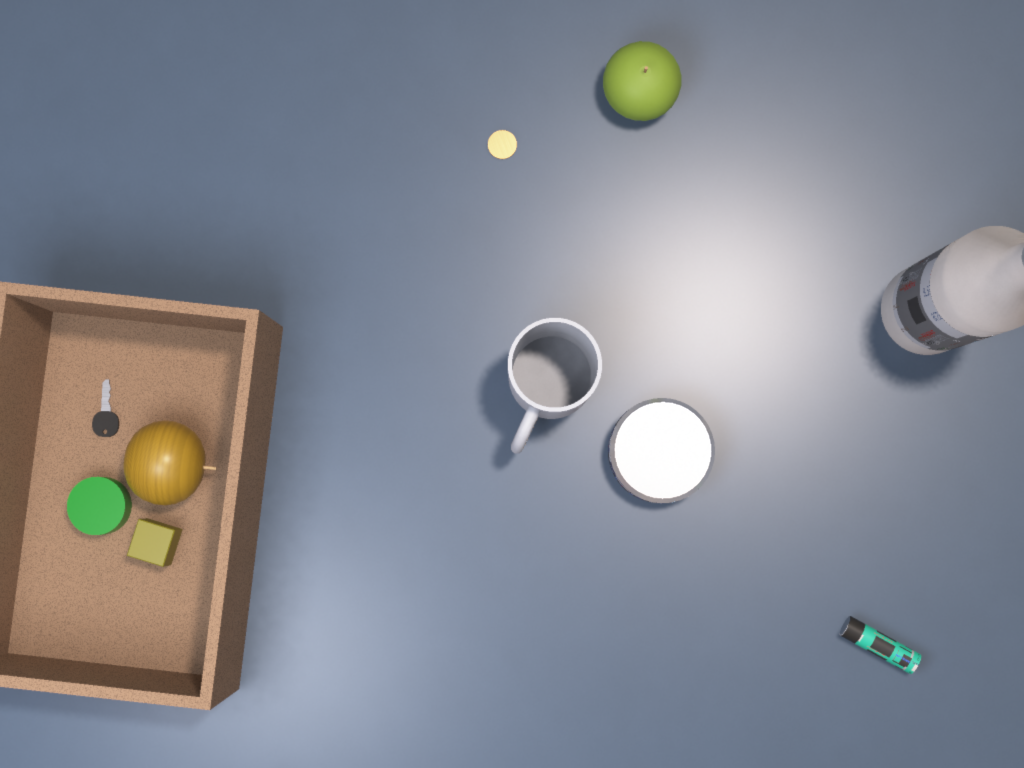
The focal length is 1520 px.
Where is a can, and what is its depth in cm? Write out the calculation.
Pixel: (661, 450)
Endpoints: (608, 450), (714, 450)
Span in the image = 714 - 608 = 106 px
Real span: about 8.5 cm
Distance = focal length * real span / span in the image = 1520 * 8.5 / 106 = 121.9 cm
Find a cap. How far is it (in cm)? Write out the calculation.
Pixel: (99, 505)
Endpoints: (67, 506), (131, 506)
Span in the image = 131 - 67 = 64 px
Real span: about 5.1 cm
Distance = focal length * real span / span in the image = 1520 * 5.1 / 64 = 121.1 cm
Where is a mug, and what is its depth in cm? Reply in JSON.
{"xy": [551, 372], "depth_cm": 126.1}
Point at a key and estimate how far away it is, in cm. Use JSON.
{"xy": [105, 415], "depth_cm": 125.7}
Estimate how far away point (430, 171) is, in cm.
127.7
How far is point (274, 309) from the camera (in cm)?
126.9
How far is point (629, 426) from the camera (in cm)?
122.7
